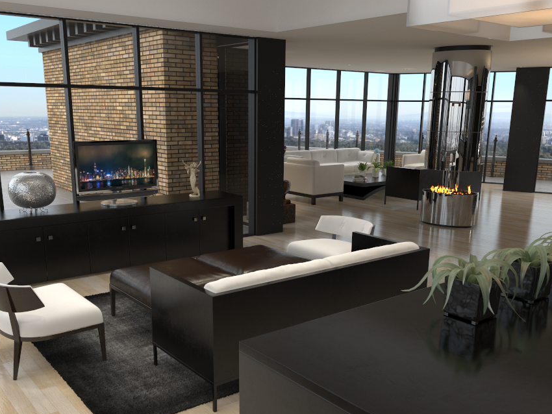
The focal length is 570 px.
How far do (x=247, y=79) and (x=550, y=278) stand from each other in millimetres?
6232

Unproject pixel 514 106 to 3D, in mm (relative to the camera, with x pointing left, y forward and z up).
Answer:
(-5339, 13165, 2248)

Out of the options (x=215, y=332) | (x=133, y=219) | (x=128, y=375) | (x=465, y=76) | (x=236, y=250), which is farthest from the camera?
(x=465, y=76)

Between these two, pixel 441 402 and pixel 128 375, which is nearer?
pixel 441 402

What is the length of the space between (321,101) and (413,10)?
41.8 feet

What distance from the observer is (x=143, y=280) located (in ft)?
15.0

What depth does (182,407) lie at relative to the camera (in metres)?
3.45

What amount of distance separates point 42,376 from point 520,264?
3.18 metres

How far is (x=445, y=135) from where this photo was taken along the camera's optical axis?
9.00 m

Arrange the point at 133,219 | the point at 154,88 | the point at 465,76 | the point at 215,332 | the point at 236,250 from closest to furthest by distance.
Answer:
the point at 215,332 < the point at 236,250 < the point at 133,219 < the point at 154,88 < the point at 465,76

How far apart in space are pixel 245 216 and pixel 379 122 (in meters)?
8.34

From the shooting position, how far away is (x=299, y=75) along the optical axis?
13.7 m

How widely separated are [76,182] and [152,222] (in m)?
0.94

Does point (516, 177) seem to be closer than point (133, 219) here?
No

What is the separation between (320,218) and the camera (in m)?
6.34

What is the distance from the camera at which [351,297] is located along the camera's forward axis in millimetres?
4047

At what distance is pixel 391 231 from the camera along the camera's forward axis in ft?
28.9

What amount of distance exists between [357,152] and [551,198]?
4661 mm

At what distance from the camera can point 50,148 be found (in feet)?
21.3

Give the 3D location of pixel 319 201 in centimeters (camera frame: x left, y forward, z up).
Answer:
(-87, 1162, 10)

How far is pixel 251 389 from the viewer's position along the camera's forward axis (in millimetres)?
1826

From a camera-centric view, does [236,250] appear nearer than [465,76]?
Yes

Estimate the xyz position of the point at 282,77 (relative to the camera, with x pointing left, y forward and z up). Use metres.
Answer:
(-0.09, 8.27, 1.81)
